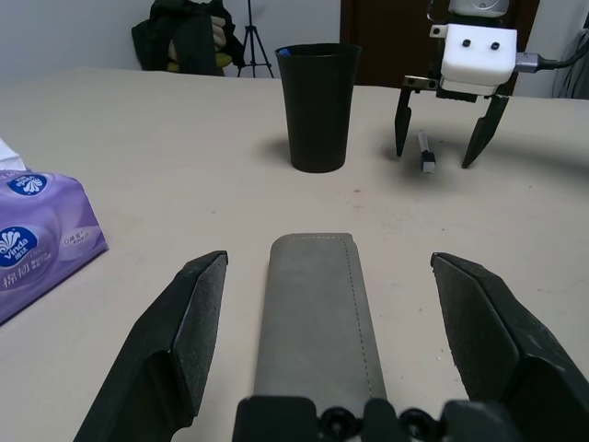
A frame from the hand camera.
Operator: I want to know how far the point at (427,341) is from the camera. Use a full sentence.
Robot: The z-distance from the camera to the point at (427,341) is 20.0 cm.
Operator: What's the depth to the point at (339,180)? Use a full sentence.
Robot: Looking through the camera, the point at (339,180) is about 37.0 cm away.
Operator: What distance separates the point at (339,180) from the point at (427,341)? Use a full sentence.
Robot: distance from the point at (339,180) to the point at (427,341) is roughly 20.5 cm
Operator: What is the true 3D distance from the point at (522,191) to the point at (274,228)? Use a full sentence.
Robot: The direct distance between the point at (522,191) and the point at (274,228) works out to 23.5 cm.
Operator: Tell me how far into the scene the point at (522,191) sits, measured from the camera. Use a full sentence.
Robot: The estimated depth of the point at (522,191) from the camera is 33.5 cm.
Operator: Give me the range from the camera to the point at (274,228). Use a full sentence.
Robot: The distance from the camera to the point at (274,228) is 30.0 cm.
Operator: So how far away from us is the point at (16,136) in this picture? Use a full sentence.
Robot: From the viewpoint of this photo, the point at (16,136) is 52.6 cm away.
